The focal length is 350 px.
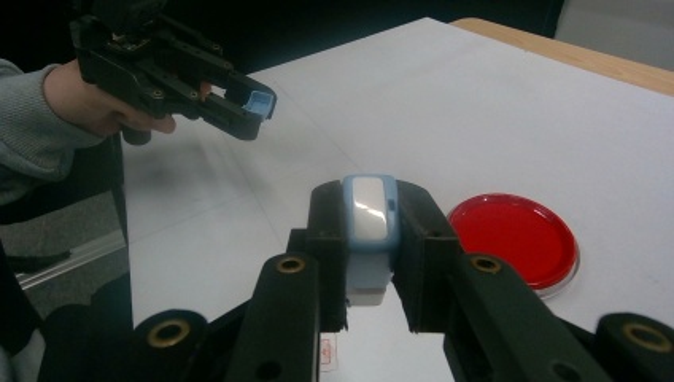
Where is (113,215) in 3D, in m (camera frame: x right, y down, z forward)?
(-0.870, 0.099, 1.342)

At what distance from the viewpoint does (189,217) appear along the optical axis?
29.1cm

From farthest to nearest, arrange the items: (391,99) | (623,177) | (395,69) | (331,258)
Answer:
(395,69), (391,99), (623,177), (331,258)

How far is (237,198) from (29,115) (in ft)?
0.528

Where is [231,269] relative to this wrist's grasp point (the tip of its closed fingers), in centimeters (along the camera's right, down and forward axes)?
(-8.4, 5.0, 13.4)

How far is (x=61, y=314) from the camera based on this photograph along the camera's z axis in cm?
33.4

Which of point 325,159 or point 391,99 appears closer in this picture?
point 325,159

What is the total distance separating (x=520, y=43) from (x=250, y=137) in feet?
1.497

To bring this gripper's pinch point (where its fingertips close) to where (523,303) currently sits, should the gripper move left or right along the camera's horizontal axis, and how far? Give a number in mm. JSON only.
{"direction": "right", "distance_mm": 23}

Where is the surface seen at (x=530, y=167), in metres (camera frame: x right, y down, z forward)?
(0.160, -0.018, 0.283)

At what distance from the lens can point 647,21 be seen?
4.119 ft

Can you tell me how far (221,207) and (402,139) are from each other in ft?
0.588

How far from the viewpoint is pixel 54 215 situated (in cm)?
138.4

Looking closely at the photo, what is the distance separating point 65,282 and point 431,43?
1329 mm

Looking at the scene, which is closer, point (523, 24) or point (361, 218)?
point (361, 218)

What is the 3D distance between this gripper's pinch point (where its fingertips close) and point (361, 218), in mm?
26

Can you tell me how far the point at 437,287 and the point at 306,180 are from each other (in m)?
0.241

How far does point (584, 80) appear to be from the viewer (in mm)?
372

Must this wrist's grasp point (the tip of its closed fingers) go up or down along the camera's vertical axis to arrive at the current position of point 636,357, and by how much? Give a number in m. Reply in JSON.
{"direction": "down", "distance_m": 0.018}

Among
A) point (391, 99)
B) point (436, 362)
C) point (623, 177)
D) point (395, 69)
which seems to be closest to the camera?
point (436, 362)

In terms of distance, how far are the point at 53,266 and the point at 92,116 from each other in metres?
1.271

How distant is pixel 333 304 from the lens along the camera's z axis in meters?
0.076

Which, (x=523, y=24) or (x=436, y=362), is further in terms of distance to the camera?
(x=523, y=24)

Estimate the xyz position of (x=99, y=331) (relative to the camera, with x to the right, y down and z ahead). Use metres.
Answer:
(-0.205, 0.122, 0.296)

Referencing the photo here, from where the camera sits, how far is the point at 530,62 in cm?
41.7

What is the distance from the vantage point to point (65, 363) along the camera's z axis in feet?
0.904

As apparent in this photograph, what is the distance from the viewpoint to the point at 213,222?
284 millimetres
